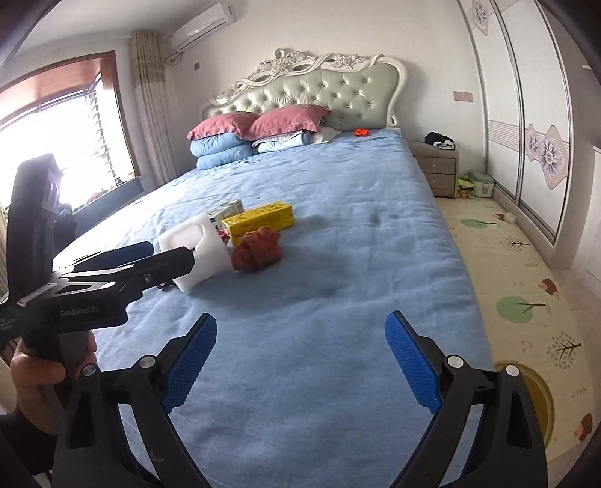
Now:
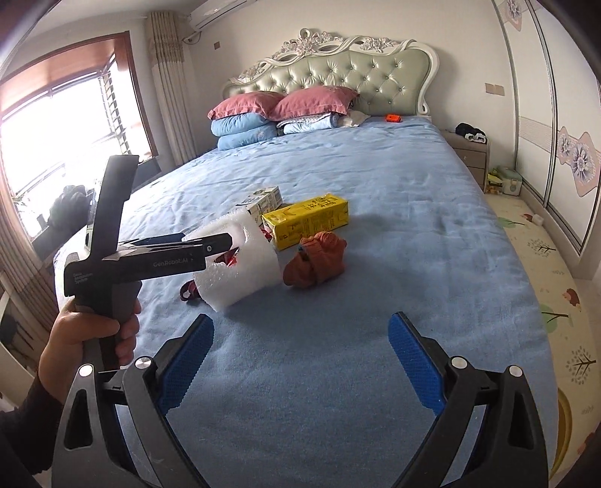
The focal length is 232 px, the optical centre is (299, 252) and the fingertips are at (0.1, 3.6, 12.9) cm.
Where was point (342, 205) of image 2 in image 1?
[287, 209]
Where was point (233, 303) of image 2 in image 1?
[195, 285]
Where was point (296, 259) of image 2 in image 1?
[238, 248]
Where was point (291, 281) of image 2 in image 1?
[238, 266]
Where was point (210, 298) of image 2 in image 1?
[179, 283]
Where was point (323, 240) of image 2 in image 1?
[261, 232]
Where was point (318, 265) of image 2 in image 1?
[256, 251]
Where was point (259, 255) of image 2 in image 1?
[214, 248]
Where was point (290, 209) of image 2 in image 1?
[244, 214]
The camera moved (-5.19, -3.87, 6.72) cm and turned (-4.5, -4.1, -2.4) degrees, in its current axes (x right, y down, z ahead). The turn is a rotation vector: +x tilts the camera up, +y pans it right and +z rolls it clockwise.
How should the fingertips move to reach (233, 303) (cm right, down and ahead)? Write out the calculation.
Match in image 1: (195, 285)
Lens distortion: small
Without the rotation = (195, 285) rotated by (4.5, 4.1, 2.4) degrees = (214, 262)
Parallax in y = 262 - 303 = -41 px
Pixels from centre = 262 - 252 = 10 px
Depth = (focal length * move down - pixels from centre * move ahead) / parallax = (232 * (-3.87) - 10 * 6.72) / (-41) = (-897.84 - 67.2) / (-41) = -965.04 / (-41) = 23.5 cm
Right of the camera: about -7.0 cm
Down from the camera: about 5.4 cm
From the fingertips = (right, down, depth) - fingertips = (-7.0, 5.4, 23.5) - (0.1, 3.6, 12.9) = (-7.1, 1.8, 10.6) cm
Between the fingers? no
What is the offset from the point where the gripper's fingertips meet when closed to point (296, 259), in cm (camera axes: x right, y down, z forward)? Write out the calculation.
Match in image 1: (238, 248)
Lens distortion: small
Without the rotation = (238, 248) rotated by (4.5, 4.1, 2.4) degrees = (256, 228)
Parallax in x = 256 - 296 = -40 px
Pixels from centre = 256 - 299 = -43 px
Depth = (focal length * move right - pixels from centre * move ahead) / parallax = (232 * (-5.19) - (-43) * 6.72) / (-40) = (-1204.08 - (-288.96)) / (-40) = -915.12 / (-40) = 22.9 cm
Right of the camera = (x - centre x) * depth / focal length = (296 - 299) * 22.9 / 232 = -0.3 cm
Down from the camera = (y - centre y) * depth / focal length = (259 - 252) * 22.9 / 232 = 0.7 cm
From the fingertips = (right, down, depth) - fingertips = (-0.3, 0.7, 22.9) - (0.1, 3.6, 12.9) = (-0.4, -2.9, 10.0) cm
Between the fingers? no
